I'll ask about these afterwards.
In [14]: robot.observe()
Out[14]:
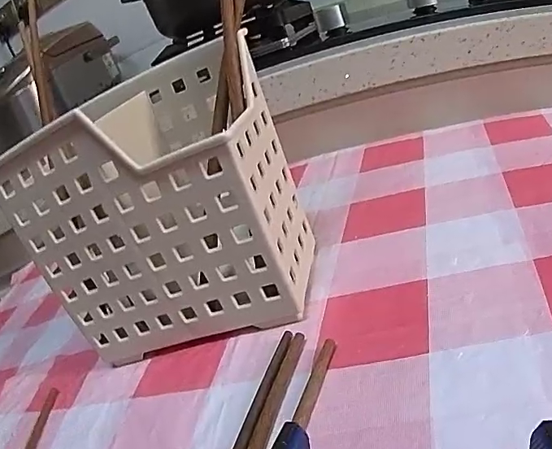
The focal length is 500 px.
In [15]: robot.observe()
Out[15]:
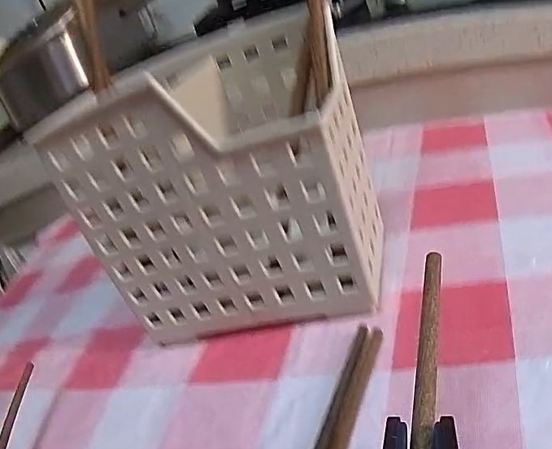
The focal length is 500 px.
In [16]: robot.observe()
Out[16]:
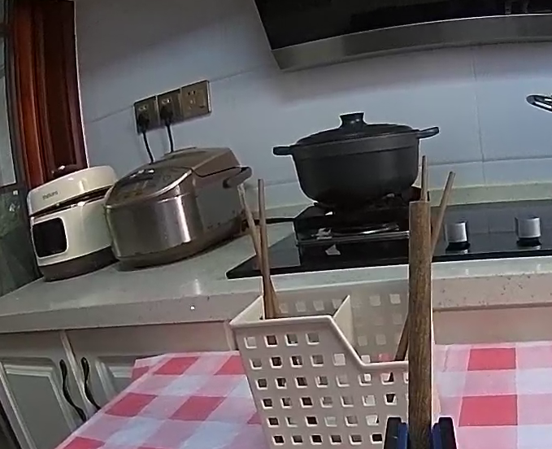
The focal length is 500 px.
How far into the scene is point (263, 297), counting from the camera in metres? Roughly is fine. 0.44 m, roughly.
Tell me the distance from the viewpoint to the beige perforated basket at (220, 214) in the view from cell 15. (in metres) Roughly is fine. Maybe 0.24 m.
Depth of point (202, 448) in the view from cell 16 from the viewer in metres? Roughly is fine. Maybe 0.48 m.
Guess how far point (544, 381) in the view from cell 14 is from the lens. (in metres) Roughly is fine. About 0.17 m.
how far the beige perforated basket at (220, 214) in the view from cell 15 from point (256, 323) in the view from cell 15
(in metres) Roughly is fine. Around 0.07 m.
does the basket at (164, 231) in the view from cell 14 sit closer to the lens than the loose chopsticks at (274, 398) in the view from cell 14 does No.
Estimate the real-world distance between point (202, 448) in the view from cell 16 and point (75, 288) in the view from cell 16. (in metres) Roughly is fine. It's about 0.65 m.
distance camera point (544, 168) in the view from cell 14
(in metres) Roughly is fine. 0.32 m or so.
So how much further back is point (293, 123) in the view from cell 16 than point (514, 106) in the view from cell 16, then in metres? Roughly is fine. Just about 0.22 m.
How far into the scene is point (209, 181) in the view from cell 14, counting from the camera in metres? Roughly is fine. 0.23 m or so.
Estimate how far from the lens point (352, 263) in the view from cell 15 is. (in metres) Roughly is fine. That's 0.24 m.
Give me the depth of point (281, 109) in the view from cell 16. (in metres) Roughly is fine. Estimated at 1.26 m.
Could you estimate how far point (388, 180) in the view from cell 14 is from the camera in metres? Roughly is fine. About 0.39 m from the camera.
